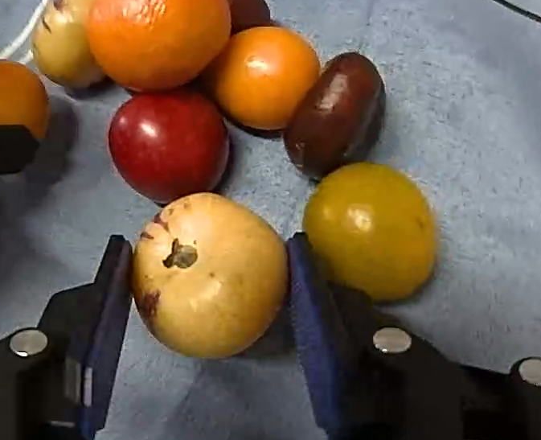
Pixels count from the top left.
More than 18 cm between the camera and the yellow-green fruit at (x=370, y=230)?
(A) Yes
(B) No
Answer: B
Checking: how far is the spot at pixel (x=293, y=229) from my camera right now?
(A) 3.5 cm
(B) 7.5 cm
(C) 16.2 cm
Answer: C
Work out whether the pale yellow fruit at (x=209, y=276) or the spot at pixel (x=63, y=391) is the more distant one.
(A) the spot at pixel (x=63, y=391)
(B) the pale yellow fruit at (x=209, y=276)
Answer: B
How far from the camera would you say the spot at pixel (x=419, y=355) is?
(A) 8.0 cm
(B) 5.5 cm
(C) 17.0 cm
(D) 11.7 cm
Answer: A
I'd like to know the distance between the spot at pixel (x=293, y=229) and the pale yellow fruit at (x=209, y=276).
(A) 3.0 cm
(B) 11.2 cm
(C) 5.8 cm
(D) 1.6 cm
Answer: C
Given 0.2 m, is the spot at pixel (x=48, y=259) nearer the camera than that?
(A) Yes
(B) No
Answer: A
